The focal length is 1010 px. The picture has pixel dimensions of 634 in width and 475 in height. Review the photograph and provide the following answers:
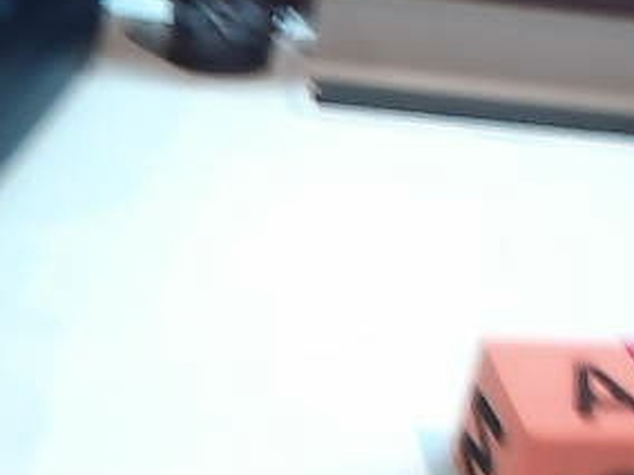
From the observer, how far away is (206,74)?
0.67 meters

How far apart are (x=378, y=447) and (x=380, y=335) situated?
0.07 m

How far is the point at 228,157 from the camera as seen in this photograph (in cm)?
55.9

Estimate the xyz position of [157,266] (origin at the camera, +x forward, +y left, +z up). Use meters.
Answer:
(0.450, 0.071, -0.013)

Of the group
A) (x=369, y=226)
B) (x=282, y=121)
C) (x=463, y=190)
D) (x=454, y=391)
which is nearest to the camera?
(x=454, y=391)

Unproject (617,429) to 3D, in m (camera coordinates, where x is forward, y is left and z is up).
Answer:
(0.310, -0.092, -0.059)

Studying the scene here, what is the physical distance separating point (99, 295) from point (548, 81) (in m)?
0.43

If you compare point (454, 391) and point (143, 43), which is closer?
point (454, 391)

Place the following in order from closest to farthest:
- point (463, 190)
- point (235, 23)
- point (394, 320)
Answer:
point (394, 320)
point (463, 190)
point (235, 23)

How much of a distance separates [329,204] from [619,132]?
0.807ft

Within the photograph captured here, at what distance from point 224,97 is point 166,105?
41 mm

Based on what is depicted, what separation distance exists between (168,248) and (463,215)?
0.532 ft

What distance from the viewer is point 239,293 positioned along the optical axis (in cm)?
44.1

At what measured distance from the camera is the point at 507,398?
0.32 metres

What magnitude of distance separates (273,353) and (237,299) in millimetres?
39

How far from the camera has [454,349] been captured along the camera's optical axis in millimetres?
423

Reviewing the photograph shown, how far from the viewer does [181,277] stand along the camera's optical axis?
1.461ft

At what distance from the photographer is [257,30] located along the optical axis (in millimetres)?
673

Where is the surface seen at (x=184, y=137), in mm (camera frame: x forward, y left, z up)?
(575, 76, 57)

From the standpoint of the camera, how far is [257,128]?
0.60 meters

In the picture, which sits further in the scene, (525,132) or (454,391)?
(525,132)

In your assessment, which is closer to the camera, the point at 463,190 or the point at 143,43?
the point at 463,190

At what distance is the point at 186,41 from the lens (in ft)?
2.20
